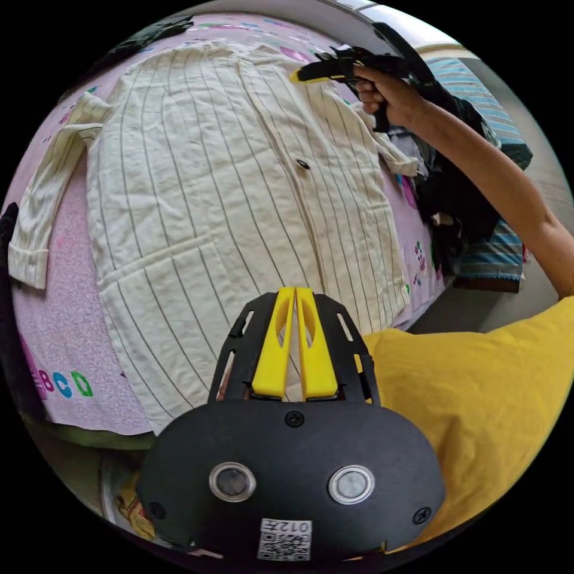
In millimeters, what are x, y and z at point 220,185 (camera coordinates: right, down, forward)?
(-78, -118, 157)

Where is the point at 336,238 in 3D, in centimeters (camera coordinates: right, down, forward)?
(6.9, -7.9, 23.6)

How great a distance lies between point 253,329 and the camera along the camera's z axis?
0.09 meters

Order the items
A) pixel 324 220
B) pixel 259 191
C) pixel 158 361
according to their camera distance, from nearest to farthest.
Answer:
1. pixel 158 361
2. pixel 259 191
3. pixel 324 220

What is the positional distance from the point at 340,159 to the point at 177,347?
0.36m

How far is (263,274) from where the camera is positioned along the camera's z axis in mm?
189

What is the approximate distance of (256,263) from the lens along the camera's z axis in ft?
0.60

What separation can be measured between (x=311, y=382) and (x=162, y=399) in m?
0.19

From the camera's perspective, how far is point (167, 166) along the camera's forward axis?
122 mm

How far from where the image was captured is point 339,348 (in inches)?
3.03

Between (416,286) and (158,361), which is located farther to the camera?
(416,286)

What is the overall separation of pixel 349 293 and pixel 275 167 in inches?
8.28

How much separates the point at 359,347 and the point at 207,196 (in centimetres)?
19.5

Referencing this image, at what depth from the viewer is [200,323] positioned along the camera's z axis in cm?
15.8

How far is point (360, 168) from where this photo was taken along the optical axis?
0.25 m

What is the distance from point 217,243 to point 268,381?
0.488 ft

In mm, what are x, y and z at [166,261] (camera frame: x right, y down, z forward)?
(-120, -29, 136)

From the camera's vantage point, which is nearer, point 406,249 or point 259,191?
point 259,191

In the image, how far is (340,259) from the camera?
0.24 meters

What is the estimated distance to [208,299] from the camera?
16.2 centimetres

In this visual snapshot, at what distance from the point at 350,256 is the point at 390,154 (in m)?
0.34

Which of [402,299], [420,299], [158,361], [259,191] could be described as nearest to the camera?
[158,361]

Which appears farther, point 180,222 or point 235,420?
point 180,222
